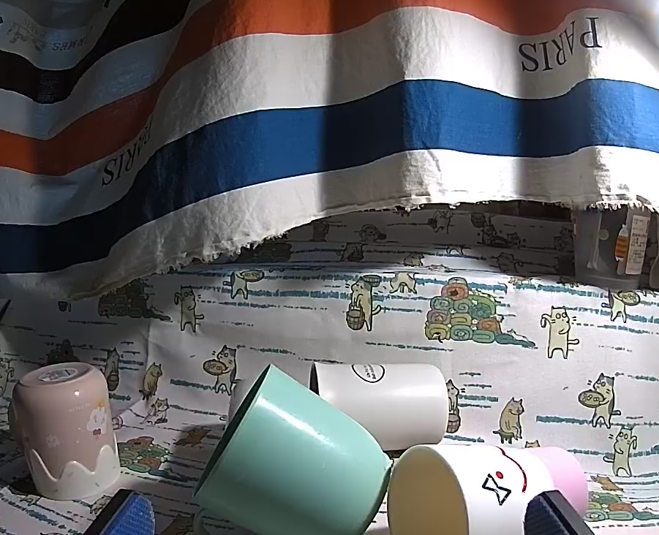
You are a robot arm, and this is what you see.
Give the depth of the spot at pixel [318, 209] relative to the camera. I'd say 0.418 m.
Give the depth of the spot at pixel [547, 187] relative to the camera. I'd say 0.418 m.
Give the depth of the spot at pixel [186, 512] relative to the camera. I'd say 0.270 m.
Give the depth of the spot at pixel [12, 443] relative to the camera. I'd say 0.360 m.
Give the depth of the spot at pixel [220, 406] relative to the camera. I'd say 0.453 m.
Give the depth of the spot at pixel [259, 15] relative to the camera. I'd say 0.363 m.
